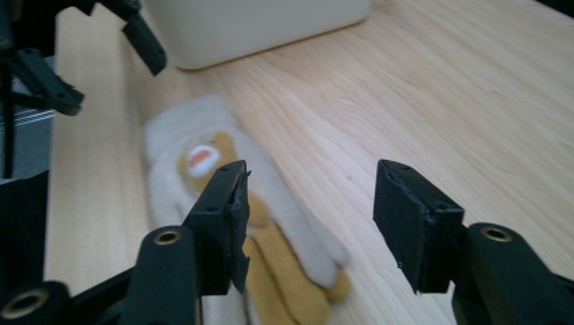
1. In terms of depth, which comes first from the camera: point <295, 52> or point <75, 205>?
point <75, 205>
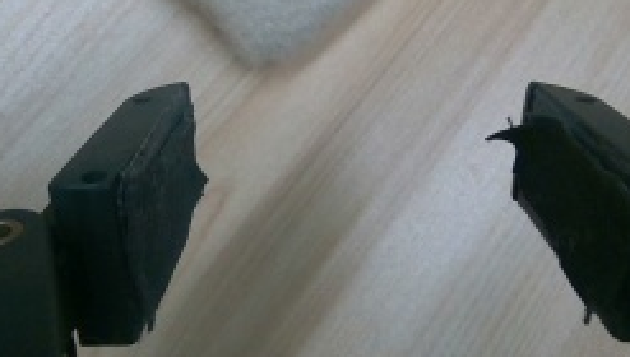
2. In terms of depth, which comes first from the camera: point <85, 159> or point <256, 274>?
point <85, 159>
